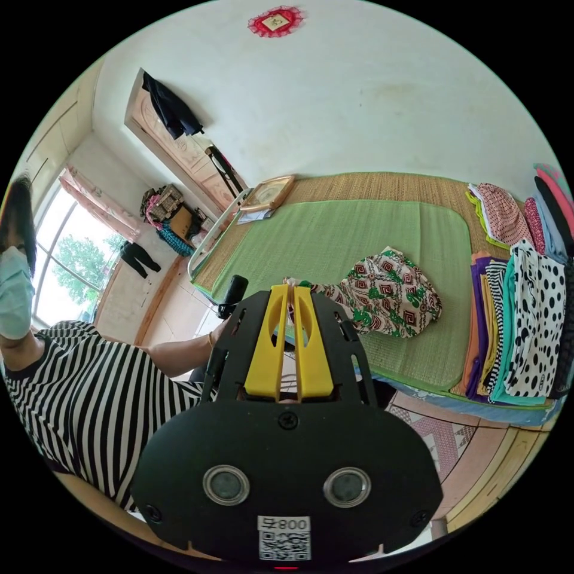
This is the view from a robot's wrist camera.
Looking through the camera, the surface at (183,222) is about 219.7 centimeters away.
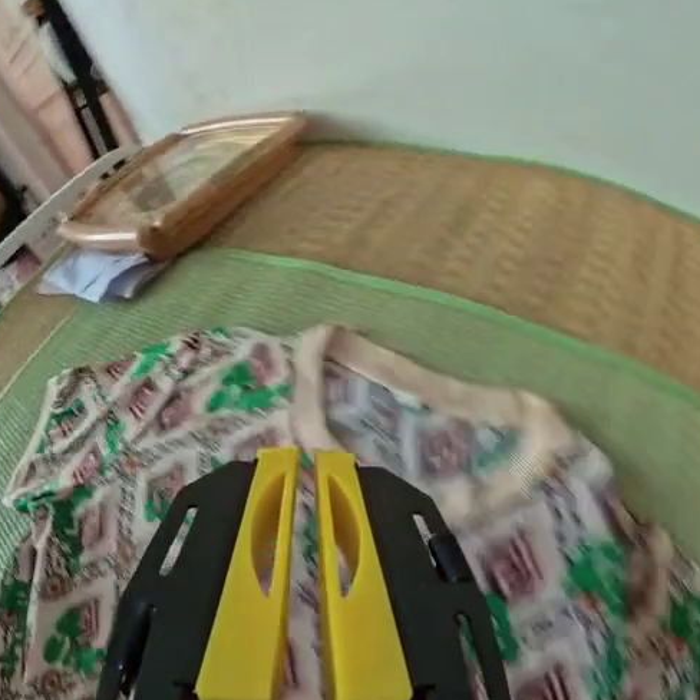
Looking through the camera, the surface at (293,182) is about 58.2 centimeters away.
